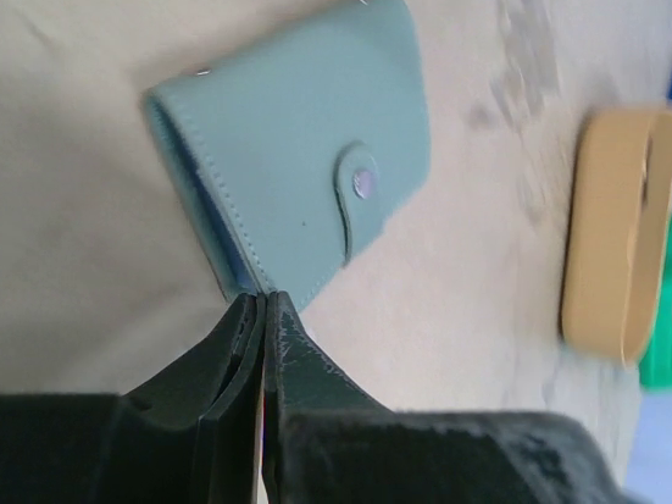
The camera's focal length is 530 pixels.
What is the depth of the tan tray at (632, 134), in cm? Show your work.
Actual span ≈ 17.2 cm
Opposite edges: (606, 356), (632, 108)
Span in the image = √((632 - 606)² + (356 - 108)²) = 249 px
Distance from the camera = focal length × actual span / span in the image = 530 × 17.2 / 249 = 36.6 cm
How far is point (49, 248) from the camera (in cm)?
12.8
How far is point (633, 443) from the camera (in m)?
0.636
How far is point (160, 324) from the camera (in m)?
0.152
